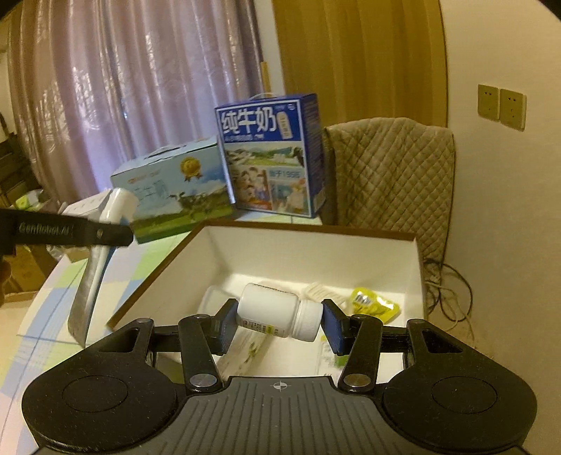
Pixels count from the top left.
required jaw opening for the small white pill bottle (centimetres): 2.3
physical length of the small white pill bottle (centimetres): 4.2
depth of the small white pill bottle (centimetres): 12.7
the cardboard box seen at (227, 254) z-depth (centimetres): 46.7
